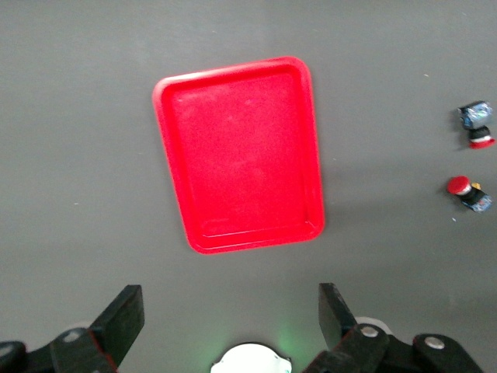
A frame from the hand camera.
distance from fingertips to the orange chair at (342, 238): not in frame
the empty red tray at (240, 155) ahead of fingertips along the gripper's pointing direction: 407 mm
